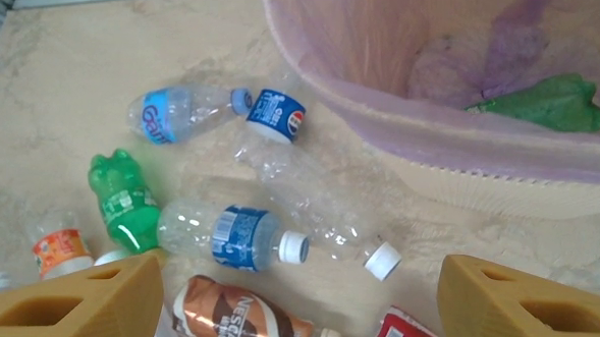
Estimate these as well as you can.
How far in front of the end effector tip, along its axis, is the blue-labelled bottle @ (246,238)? About 9.1 in, forward only.
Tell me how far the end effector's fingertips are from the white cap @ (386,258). 11.4 in away.
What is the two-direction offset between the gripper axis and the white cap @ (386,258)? The sideways and vertical offset from the gripper's axis to the white cap @ (386,258) is 3.0 in to the right and 7.6 in down.
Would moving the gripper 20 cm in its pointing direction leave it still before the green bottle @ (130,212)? yes
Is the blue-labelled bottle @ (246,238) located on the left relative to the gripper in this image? yes
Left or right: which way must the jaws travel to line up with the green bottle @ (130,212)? I'm going with left.
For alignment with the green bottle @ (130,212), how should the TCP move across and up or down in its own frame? In the tool frame, pointing the fingers straight at the green bottle @ (130,212) calls for a shift of 7.6 in to the left and 8.5 in down.
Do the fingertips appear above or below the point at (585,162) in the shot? The fingertips appear below the point at (585,162) in the shot.
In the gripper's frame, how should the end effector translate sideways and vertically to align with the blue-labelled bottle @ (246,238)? It's 2.1 in to the left and 7.8 in down in the gripper's frame.
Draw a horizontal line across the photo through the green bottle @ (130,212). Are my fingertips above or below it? In the photo, the fingertips are below the green bottle @ (130,212).
